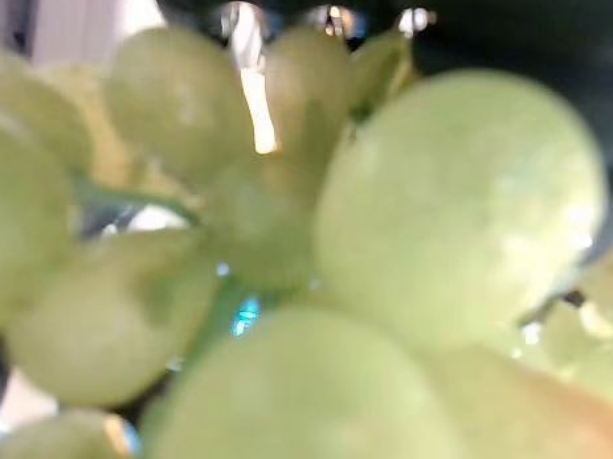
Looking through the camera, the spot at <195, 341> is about 6.5 cm away.
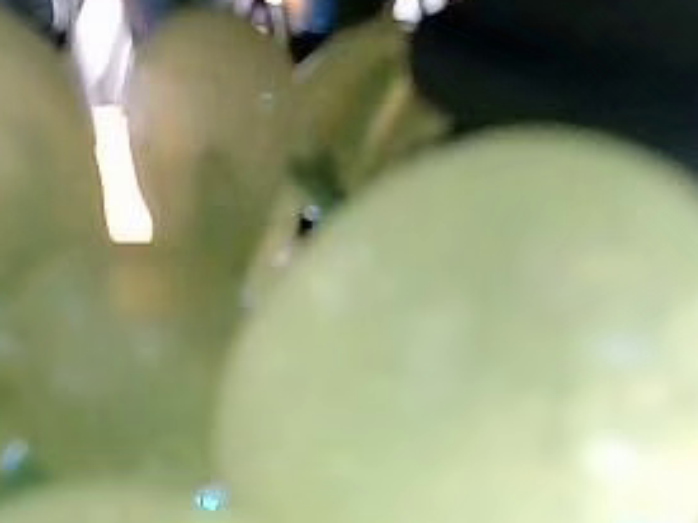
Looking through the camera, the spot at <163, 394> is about 6.4 cm away.
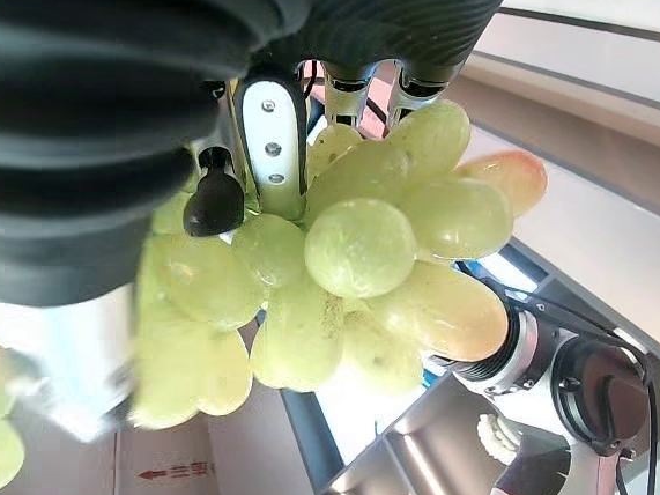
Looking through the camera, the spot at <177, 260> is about 10.3 cm away.
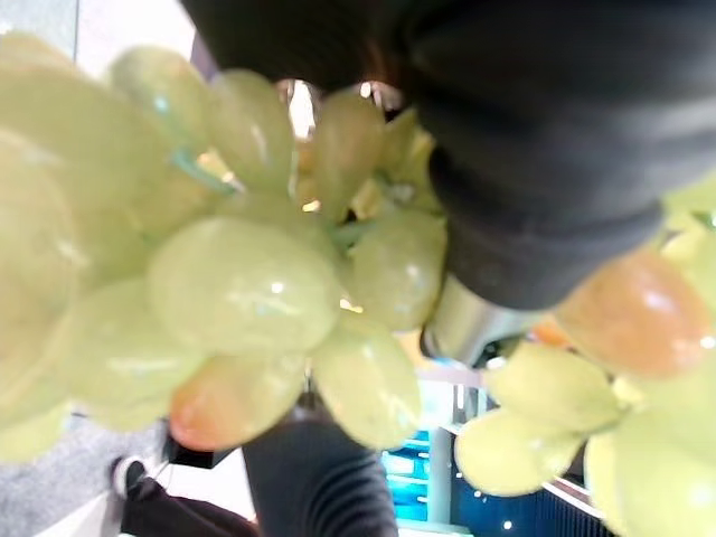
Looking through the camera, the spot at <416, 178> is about 8.5 cm away.
